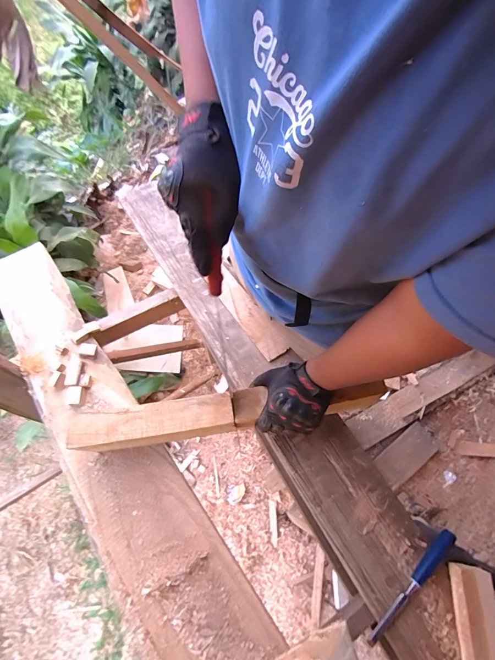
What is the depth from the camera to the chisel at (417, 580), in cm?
53.5
